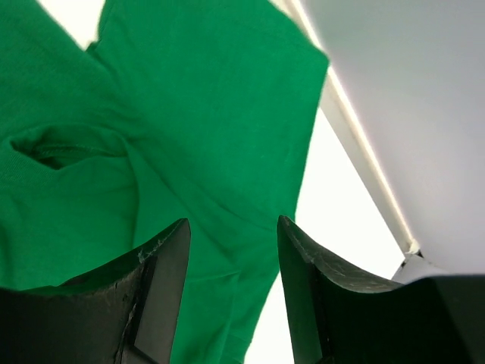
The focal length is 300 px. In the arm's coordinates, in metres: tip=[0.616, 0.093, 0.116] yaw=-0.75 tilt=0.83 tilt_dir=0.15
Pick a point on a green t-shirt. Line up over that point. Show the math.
Green t-shirt: at (180, 117)
Where the gripper would land: (176, 189)
Gap right in the image ≈ 0.006 m
Gap up in the image ≈ 0.049 m
Image right, in the arm's axes = (cos(yaw), sin(yaw)) = (cos(-0.75), sin(-0.75)) = (0.732, -0.682)
Image up, in the arm's axes = (-sin(yaw), cos(yaw)) = (0.682, 0.732)
Move = gap right × image right + gap up × image up = 0.006 × (0.732, -0.682) + 0.049 × (0.682, 0.732) = (0.038, 0.032) m
New position = tip + move = (0.616, 0.093) + (0.038, 0.032) = (0.654, 0.125) m
Distance to move = √(0.038² + 0.032²) = 0.050 m
Lined up before moving (within 0.02 m)? 0.050 ≥ 0.02, so no
